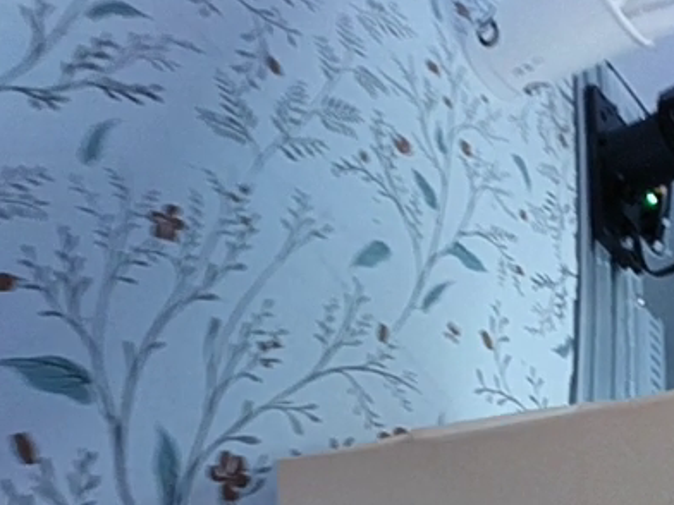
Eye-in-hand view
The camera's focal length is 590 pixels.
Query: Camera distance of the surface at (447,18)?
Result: Approximately 39.0 cm.
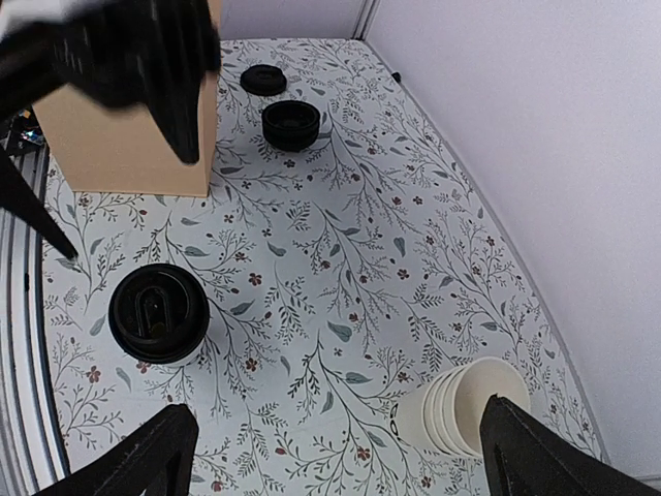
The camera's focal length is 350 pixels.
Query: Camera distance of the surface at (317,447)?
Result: Approximately 34.1 cm.
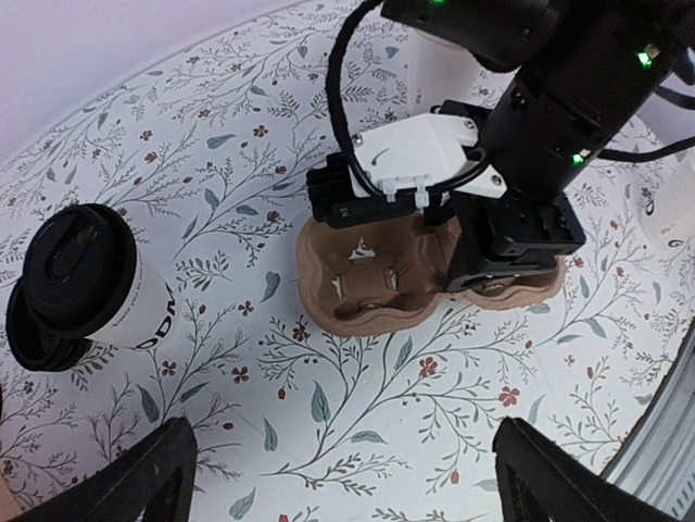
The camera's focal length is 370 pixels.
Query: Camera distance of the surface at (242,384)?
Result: Approximately 26.8 cm.
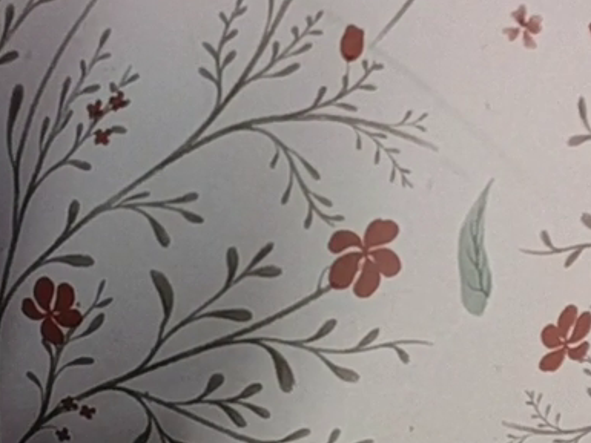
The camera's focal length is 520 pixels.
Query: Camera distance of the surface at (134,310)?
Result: Approximately 11.4 cm.
